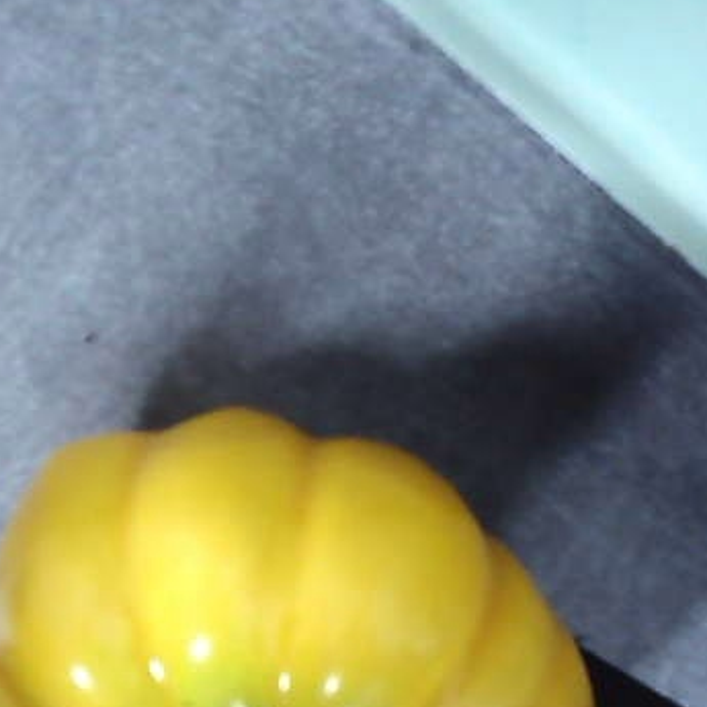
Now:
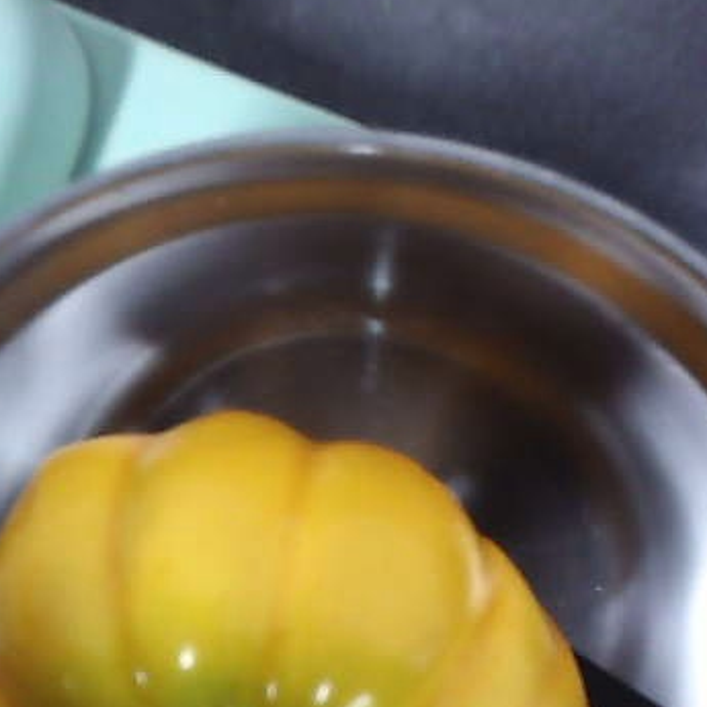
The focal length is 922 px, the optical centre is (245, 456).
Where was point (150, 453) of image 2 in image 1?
moved
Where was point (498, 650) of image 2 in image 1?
moved
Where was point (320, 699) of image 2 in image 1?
moved
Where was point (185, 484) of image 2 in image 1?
moved
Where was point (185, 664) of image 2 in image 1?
moved
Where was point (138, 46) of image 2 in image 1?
out of view
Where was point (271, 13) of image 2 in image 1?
out of view
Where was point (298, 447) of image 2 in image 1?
moved
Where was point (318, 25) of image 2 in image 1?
out of view
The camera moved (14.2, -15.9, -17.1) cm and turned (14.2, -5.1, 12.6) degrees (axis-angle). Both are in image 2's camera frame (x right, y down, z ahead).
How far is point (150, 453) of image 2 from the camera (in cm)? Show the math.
In image 1: it moved, so can't triangulate
Estimated depth ≈ 9.4 cm
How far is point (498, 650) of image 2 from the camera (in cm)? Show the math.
In image 1: it moved, so can't triangulate
Estimated depth ≈ 8.7 cm
